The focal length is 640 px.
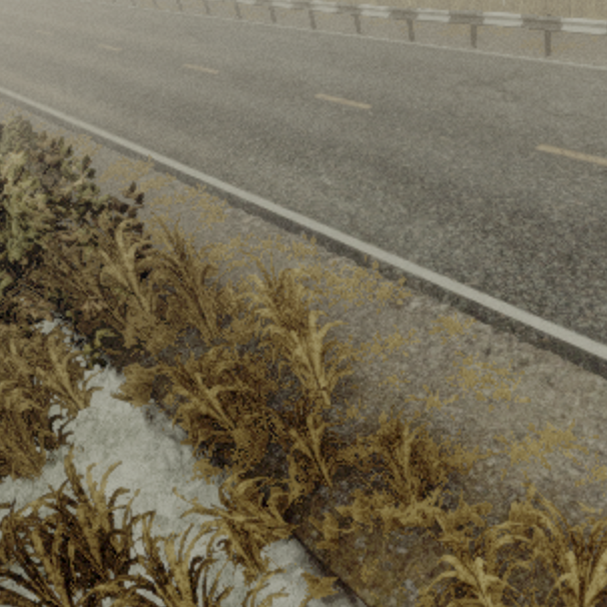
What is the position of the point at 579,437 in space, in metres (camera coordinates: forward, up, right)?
(6.60, -1.41, 2.92)

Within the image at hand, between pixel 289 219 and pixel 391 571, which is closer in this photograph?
pixel 391 571

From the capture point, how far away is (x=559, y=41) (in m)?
14.9

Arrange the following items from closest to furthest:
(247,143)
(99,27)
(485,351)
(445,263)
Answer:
(485,351) → (445,263) → (247,143) → (99,27)

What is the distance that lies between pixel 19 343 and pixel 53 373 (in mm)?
855

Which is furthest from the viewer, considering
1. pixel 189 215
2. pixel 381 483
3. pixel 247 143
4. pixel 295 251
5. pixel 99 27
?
pixel 99 27

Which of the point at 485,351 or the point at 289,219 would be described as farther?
the point at 289,219

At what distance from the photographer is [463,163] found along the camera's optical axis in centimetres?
1094

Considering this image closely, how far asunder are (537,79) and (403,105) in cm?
282

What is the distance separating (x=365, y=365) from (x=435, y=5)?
45.5 ft

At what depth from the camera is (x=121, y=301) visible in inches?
360

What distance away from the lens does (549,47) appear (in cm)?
1420

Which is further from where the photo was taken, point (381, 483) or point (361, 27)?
point (361, 27)

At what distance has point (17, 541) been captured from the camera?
547 cm

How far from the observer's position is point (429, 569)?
5.95 meters

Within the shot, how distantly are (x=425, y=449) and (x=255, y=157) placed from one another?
8369mm

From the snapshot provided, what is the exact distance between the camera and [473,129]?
11.8m

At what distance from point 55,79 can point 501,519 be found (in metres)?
19.8

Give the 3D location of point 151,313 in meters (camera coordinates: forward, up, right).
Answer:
(9.67, -0.15, -2.24)

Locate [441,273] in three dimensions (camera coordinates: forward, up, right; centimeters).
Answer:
(894, 43, 197)

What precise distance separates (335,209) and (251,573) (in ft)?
20.6

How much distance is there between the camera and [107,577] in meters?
6.51

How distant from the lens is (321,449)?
6.45m
